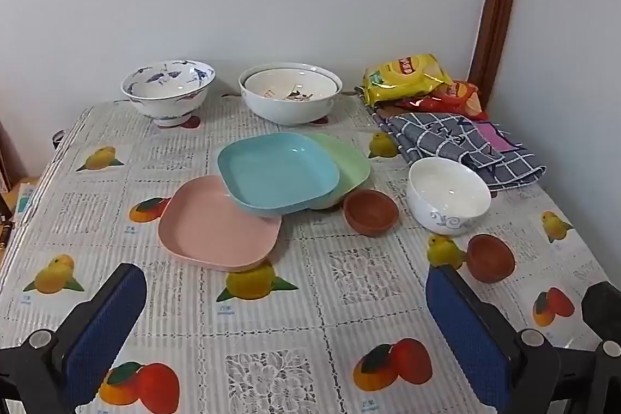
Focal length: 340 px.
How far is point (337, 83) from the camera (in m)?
0.639
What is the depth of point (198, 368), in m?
0.271
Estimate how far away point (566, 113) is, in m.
0.532
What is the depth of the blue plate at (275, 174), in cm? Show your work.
Actual size ≈ 14.3 cm
Edge pixels: (225, 185), (333, 160)
Size in the image = √((333 − 225)² + (185 − 160)²) = 111 px
Depth = focal length × actual size / size in the image = 340 × 14.3 / 111 = 43.8 cm
